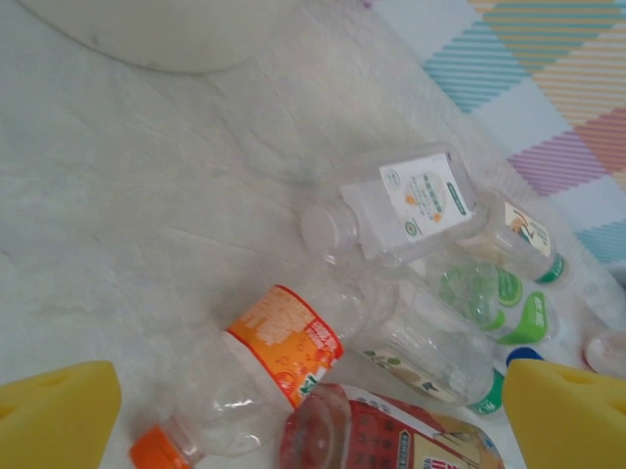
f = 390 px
Quick check: how far is the red-labelled bottle at (x=381, y=440) from the orange-labelled bottle at (x=284, y=347)? A rough figure will do.
Answer: About 7 centimetres
The red-labelled bottle at (x=381, y=440) is less than 33 centimetres from camera, true? Reply YES or NO.
Answer: YES
In this image, is the orange-labelled bottle at (x=284, y=347) over 10 centimetres away from the camera? Reply YES or NO.
Answer: YES
